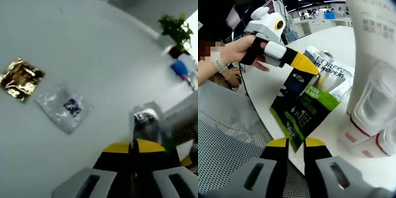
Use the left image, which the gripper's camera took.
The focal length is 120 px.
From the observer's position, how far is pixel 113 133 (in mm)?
170

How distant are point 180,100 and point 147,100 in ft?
0.73

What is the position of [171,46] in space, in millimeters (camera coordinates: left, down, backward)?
(-648, -485, -837)

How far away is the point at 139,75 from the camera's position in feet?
1.01

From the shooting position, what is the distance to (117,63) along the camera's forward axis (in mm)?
288

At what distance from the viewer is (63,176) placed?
10.7cm

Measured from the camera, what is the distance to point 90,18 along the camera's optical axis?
0.39 m

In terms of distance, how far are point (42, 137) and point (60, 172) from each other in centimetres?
4.4

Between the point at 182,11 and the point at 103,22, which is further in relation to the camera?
the point at 182,11

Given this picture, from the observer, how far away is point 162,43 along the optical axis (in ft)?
2.55

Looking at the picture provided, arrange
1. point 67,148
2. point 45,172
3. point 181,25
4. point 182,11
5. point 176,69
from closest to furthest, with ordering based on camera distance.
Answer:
point 45,172
point 67,148
point 176,69
point 181,25
point 182,11

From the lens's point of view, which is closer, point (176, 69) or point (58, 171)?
point (58, 171)

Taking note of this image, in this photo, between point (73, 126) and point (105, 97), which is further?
point (105, 97)

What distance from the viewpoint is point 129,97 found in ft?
0.77

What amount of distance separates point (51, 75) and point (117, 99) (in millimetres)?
125

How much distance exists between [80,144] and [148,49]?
0.57m

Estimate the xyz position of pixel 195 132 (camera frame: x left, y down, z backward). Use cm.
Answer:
(-14.3, 5.6, -12.7)

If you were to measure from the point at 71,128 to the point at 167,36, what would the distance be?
969mm

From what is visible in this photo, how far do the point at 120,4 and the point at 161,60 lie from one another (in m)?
2.76

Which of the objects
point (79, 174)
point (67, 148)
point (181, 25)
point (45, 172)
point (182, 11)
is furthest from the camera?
point (182, 11)

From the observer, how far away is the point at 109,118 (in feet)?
0.60

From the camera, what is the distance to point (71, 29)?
10.74 inches

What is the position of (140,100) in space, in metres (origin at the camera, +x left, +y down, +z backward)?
(-0.093, 0.003, -0.249)
